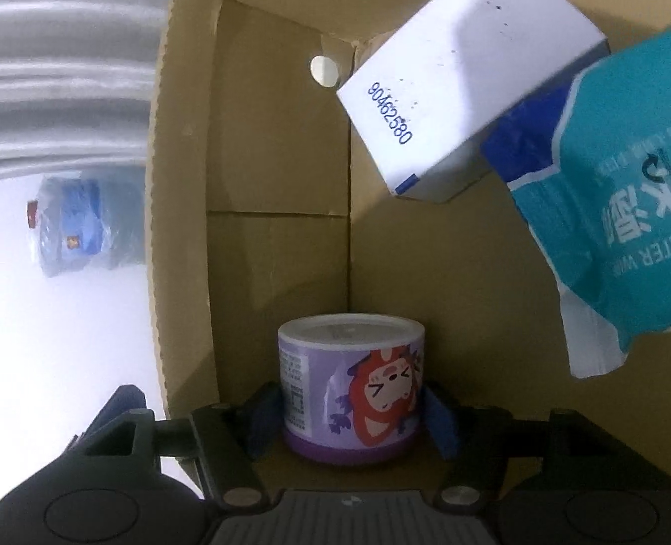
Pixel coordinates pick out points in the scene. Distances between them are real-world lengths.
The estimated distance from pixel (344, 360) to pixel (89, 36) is 44 cm.
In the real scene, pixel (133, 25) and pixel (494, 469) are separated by 49 cm, point to point.
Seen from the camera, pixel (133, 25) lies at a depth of 31 cm.
